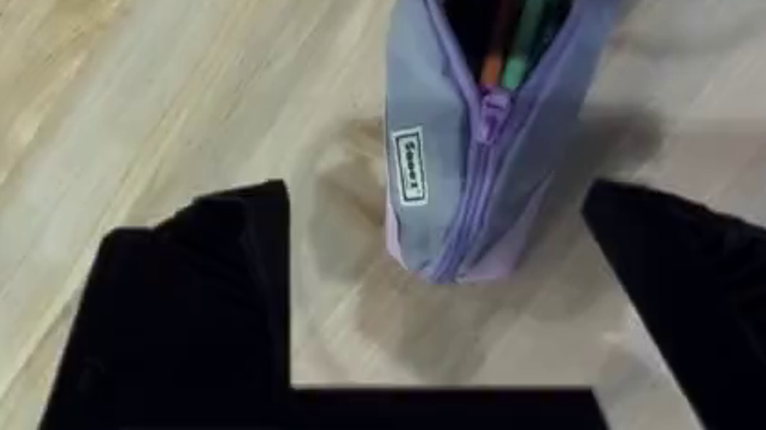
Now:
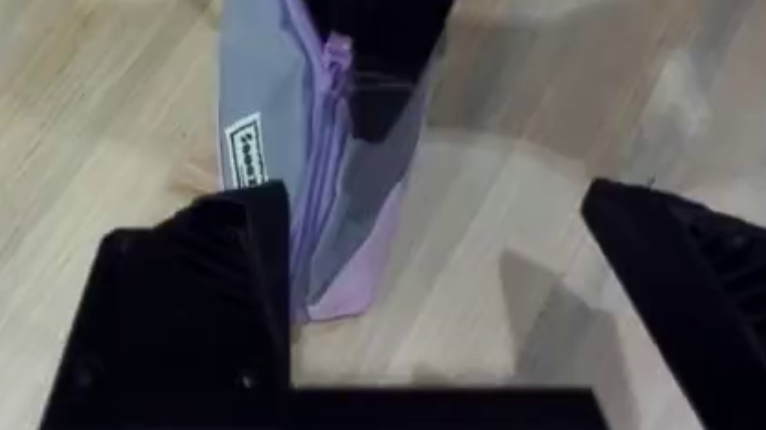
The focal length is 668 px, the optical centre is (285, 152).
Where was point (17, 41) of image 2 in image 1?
[210, 6]
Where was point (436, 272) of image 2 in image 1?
[569, 243]
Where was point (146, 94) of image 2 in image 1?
[322, 63]
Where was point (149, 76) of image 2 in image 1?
[325, 45]
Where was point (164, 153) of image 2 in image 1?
[338, 119]
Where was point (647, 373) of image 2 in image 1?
hidden
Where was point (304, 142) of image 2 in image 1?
[460, 179]
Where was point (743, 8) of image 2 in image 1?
out of view
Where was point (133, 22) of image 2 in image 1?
out of view
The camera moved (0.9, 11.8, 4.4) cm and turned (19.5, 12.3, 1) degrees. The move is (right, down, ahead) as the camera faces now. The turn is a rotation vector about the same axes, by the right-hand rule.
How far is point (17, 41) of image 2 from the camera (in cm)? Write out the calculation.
Match in image 1: (210, 6)
Lens distortion: small
With the camera's turn undone = (210, 6) rotated by (-19.5, -12.3, -1) degrees = (59, 238)
Parallax in y = 238 − 41 = 197 px
Pixels from centre = 238 − 152 = 86 px
Depth = (focal length × move down − pixels from centre × move ahead) / parallax = (668 × 11.8 − 86 × 4.4) / 197 = (7882.4 − 378.4) / 197 = 7504 / 197 = 38.1 cm
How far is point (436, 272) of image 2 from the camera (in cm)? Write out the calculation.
Match in image 1: (569, 243)
Lens distortion: small
With the camera's turn undone = (569, 243) rotated by (-19.5, -12.3, -1) degrees = (435, 477)
Parallax in y = 477 − 272 = 205 px
Pixels from centre = 477 − 152 = 325 px
Depth = (focal length × move down − pixels from centre × move ahead) / parallax = (668 × 11.8 − 325 × 4.4) / 205 = (7882.4 − 1430) / 205 = 6452.4 / 205 = 31.5 cm
